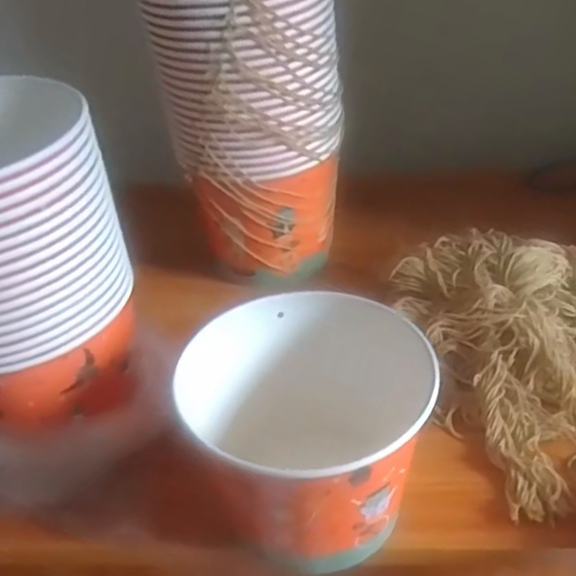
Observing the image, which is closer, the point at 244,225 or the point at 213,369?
the point at 213,369

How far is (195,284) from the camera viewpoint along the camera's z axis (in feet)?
2.29

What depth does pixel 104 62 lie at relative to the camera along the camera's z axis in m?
1.05

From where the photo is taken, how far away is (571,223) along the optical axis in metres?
0.79

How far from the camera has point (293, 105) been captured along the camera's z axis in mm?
585

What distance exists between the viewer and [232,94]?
569 mm

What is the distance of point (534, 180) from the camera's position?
0.85 metres

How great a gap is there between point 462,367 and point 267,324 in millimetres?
189

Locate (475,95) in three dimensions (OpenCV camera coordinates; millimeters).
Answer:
(221, -221, 820)

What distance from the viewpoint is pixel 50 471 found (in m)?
0.49

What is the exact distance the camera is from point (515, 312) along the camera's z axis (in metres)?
0.55

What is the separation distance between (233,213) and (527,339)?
0.29 m

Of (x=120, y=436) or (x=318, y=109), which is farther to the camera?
(x=318, y=109)

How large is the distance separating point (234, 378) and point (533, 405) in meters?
0.25

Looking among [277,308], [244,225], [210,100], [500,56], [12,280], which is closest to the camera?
[12,280]

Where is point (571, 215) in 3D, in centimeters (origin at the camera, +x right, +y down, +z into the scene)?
(33.6, -8.2, 80.0)

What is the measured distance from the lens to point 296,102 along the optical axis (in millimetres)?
586

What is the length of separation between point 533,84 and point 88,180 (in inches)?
22.44

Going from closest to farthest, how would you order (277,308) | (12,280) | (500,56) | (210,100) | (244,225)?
(12,280)
(277,308)
(210,100)
(244,225)
(500,56)

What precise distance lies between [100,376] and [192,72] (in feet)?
0.84

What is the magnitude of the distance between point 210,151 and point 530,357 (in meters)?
0.33

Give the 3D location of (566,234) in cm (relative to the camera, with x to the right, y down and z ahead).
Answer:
(32.3, -5.9, 77.7)

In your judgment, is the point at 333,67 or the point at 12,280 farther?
the point at 333,67
